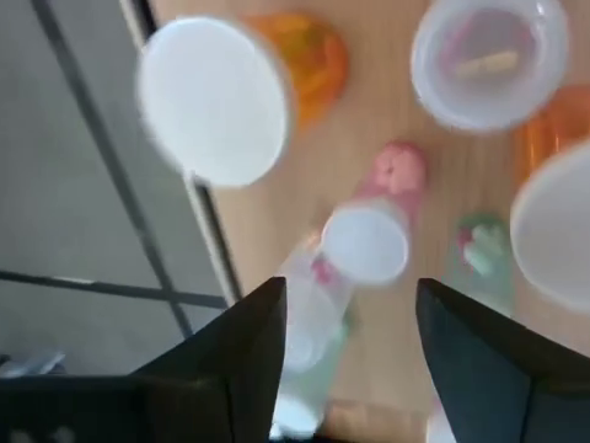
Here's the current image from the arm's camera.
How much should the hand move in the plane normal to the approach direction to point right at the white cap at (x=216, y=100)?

3.6 centimeters to the left and 5.1 centimeters up, roughly.

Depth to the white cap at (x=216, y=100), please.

Its depth is about 10.3 centimeters.

